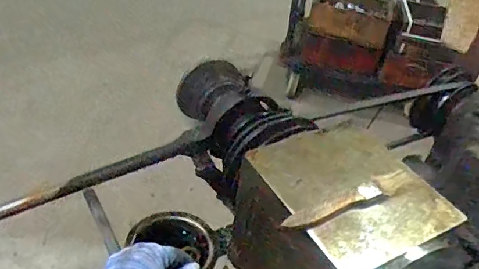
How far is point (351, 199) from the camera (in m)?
0.422
